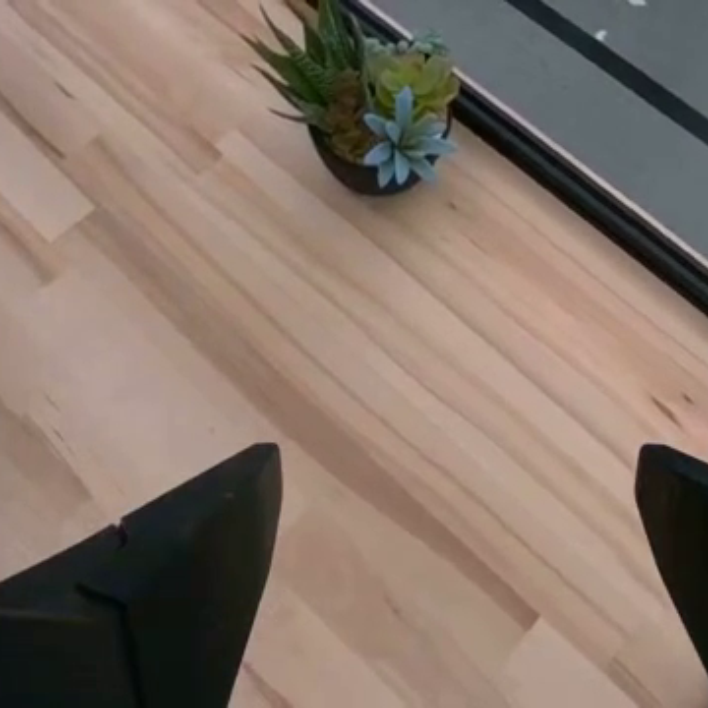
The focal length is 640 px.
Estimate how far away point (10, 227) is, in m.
0.46
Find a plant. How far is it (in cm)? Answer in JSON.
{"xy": [413, 140], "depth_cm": 41.1}
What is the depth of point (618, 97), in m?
1.64
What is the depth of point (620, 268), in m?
0.49
